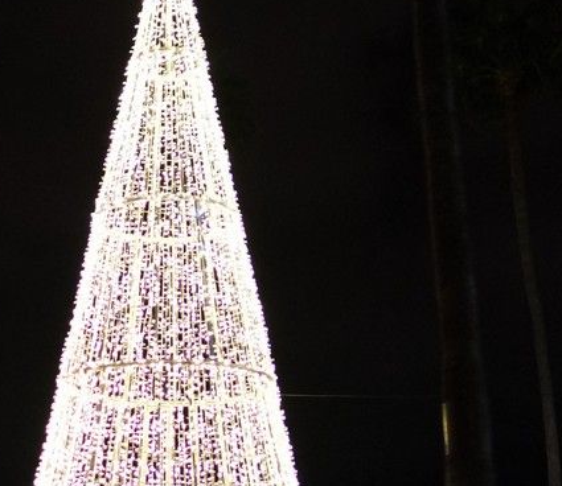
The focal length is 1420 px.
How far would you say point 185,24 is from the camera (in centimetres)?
1853

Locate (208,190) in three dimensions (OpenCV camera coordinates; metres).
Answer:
(-0.90, -0.65, 17.60)

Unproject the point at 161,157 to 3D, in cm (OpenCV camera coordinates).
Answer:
(-150, -107, 1782)

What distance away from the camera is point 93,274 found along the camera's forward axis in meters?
17.5

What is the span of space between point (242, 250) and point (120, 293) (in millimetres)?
1603

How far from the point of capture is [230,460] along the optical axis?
16.5 meters

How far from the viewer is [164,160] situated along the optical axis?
17.8 metres

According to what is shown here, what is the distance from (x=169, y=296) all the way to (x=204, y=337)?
67cm

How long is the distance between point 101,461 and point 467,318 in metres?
6.80

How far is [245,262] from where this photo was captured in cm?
1762

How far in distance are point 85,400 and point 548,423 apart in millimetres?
13217

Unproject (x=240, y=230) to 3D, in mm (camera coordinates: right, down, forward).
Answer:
(-512, -155, 17674)

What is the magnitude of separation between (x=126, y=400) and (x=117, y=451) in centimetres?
60

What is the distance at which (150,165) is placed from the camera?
701 inches

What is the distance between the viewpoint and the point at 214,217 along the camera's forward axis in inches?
692

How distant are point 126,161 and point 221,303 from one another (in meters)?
2.24

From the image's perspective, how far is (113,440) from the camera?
1700 centimetres

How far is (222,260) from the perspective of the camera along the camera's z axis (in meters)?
17.4
